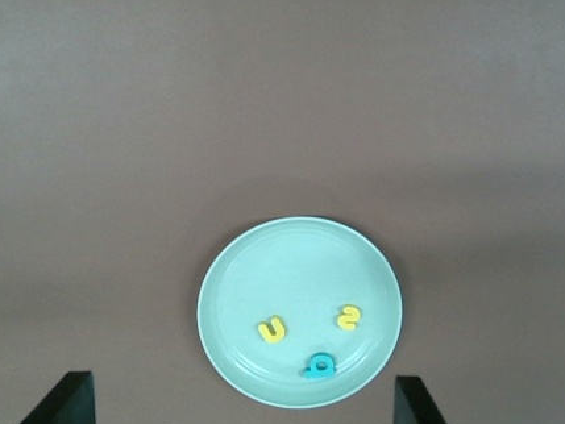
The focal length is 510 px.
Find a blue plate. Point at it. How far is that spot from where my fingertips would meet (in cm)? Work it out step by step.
Where the fingertips would meet: pixel (248, 386), depth ~ 16.4 cm
Blue plate: pixel (300, 300), depth ~ 50.9 cm
Forward = object depth - fingertip depth = 50.9 - 16.4 = 34.5 cm
Right of the fingertips ~ 2.9 cm
Down from the fingertips ~ 4.0 cm
Distance = sqrt(forward**2 + right**2 + down**2) = sqrt(34.5**2 + 2.9**2 + 4.0**2) = 34.9 cm
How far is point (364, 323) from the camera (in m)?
0.51
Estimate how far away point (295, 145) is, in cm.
48.3
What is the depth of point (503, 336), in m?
0.52
